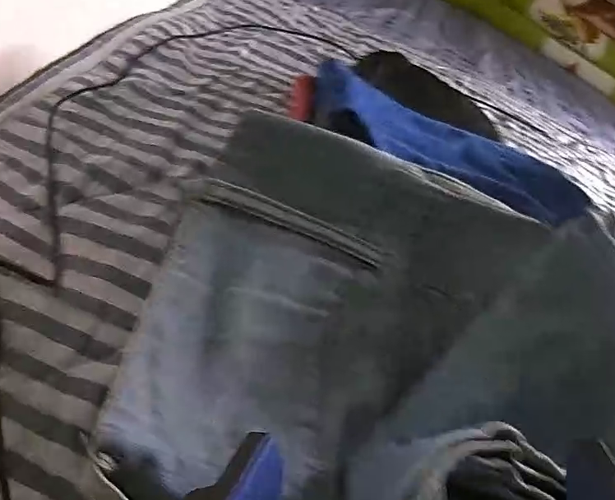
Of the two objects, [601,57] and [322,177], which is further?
[601,57]

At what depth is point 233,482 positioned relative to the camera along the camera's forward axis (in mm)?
88

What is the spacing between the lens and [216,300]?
239 millimetres

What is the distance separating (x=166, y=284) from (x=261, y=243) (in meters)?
0.056

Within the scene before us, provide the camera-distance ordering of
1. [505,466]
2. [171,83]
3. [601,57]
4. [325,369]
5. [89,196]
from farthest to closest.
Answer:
[601,57] > [171,83] > [89,196] > [325,369] > [505,466]

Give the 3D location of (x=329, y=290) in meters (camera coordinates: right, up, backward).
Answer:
(0.011, -0.021, -0.260)

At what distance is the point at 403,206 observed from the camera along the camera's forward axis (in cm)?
27.9

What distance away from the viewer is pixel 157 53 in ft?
1.462

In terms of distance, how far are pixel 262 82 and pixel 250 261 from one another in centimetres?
27.9

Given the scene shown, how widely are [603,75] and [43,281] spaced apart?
1.560 meters

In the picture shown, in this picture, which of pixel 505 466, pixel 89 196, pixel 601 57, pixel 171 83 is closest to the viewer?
pixel 505 466

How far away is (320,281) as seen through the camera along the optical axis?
261 mm

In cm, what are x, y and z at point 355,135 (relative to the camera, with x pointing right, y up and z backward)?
(2.9, 7.4, -32.1)

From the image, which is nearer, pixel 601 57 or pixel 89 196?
pixel 89 196

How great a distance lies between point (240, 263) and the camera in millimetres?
255

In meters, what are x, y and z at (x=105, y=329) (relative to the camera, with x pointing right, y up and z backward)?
(-0.103, -0.036, -0.238)

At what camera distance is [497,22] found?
52.13 inches

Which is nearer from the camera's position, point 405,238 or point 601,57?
point 405,238

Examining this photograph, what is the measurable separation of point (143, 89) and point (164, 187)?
0.418ft

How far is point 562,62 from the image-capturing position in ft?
4.296

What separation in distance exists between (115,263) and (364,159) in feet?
0.492

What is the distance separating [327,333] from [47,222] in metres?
0.180

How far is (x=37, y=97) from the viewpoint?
0.339m
